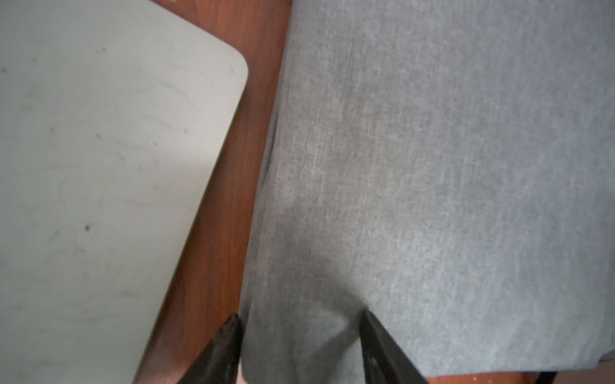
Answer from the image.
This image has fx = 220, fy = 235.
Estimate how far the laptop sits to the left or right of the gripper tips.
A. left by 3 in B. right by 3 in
A
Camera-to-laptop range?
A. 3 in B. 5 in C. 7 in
A
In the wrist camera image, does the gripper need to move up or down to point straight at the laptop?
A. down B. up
B
